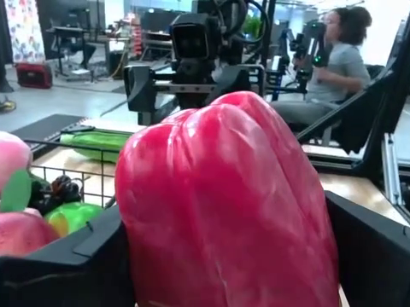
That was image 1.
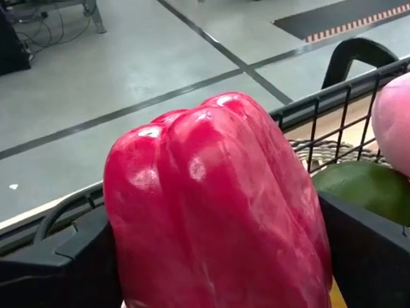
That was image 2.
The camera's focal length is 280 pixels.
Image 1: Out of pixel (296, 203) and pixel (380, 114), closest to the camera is pixel (296, 203).
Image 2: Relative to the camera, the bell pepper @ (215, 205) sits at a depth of 7.0 centimetres.
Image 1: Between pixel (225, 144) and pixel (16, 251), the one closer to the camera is pixel (225, 144).
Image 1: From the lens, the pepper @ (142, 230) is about 7.7 centimetres away.
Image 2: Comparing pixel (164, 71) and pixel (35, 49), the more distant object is pixel (35, 49).
